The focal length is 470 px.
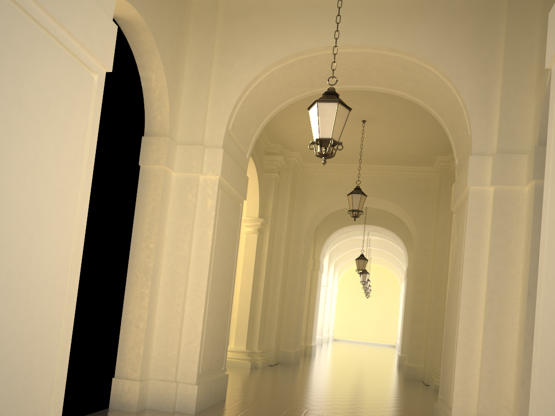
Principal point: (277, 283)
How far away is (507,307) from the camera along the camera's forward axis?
616 centimetres

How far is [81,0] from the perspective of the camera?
374 centimetres

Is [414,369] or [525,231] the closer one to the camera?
[525,231]

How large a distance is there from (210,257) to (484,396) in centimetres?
424

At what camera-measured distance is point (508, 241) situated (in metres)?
6.22

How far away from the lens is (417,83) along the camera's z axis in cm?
748

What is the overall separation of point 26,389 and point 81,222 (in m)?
1.41

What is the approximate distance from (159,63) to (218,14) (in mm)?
1545

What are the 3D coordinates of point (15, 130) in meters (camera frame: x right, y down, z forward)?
(-1.79, -1.05, 3.25)

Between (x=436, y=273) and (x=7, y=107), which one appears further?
(x=436, y=273)

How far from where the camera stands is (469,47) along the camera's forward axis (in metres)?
6.63

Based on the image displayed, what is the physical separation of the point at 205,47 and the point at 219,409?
5.64 m

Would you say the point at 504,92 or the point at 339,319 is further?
the point at 339,319

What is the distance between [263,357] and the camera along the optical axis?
13898 millimetres

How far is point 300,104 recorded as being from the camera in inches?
445

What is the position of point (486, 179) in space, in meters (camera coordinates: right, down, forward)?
(2.82, -1.41, 6.40)

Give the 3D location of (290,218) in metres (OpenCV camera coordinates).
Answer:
(0.41, -2.08, 15.13)

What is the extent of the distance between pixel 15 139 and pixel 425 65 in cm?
581

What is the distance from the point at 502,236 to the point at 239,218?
4.29 meters

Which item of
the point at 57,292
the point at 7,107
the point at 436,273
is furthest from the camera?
the point at 436,273

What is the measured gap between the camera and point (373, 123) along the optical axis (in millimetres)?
11976

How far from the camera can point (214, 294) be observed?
7.50 meters

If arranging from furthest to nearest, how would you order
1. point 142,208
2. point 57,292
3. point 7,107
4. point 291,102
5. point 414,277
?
point 414,277 → point 291,102 → point 142,208 → point 57,292 → point 7,107
